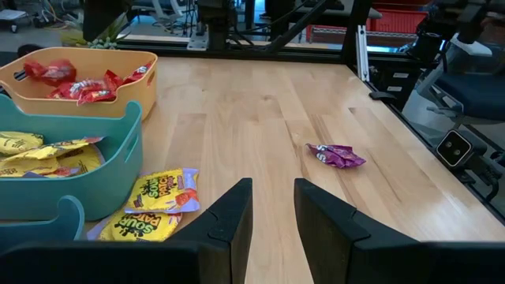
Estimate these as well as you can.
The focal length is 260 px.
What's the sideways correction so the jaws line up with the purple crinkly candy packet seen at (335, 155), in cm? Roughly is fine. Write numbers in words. Right: eleven centimetres.
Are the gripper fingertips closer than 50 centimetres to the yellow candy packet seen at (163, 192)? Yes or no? Yes.
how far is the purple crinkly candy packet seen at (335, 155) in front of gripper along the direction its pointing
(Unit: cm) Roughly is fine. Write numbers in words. Twenty-five centimetres.
